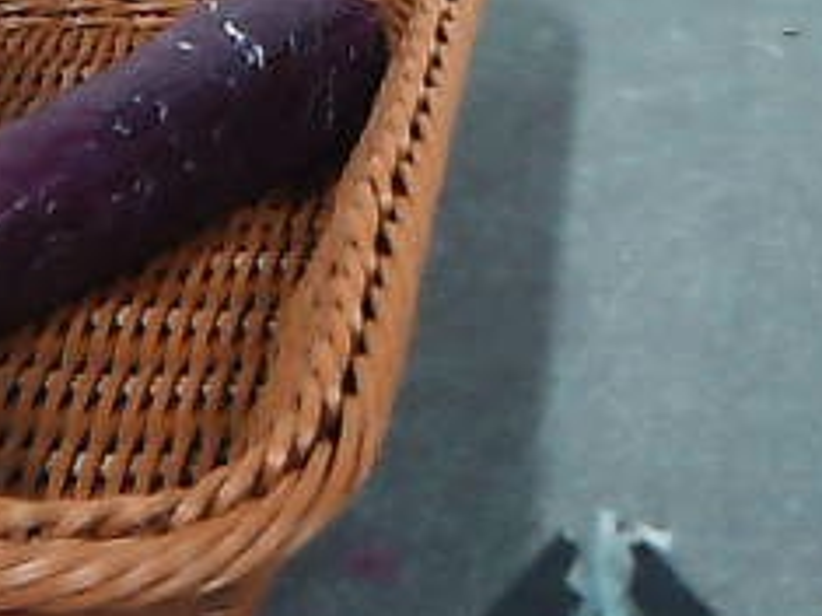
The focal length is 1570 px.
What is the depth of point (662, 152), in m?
0.43
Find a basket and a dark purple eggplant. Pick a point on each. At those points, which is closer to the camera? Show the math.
Basket: pixel (148, 446), depth ~ 30.4 cm
Dark purple eggplant: pixel (243, 103), depth ~ 34.9 cm
Compare the depths: 30.4 < 34.9
Closer to the camera: basket
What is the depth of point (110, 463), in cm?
29.9
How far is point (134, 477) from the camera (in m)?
0.30
